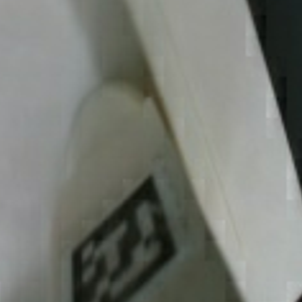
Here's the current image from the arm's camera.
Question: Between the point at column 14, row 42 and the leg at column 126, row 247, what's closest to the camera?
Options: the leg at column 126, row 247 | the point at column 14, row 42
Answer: the leg at column 126, row 247

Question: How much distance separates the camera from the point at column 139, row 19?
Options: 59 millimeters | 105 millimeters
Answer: 105 millimeters

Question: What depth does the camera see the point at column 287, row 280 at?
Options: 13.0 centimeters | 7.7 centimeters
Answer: 13.0 centimeters

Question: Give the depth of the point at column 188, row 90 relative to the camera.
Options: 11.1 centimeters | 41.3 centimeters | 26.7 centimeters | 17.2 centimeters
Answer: 11.1 centimeters

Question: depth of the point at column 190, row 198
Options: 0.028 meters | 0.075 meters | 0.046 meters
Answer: 0.075 meters

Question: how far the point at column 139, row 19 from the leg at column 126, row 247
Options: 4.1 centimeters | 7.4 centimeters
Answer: 4.1 centimeters

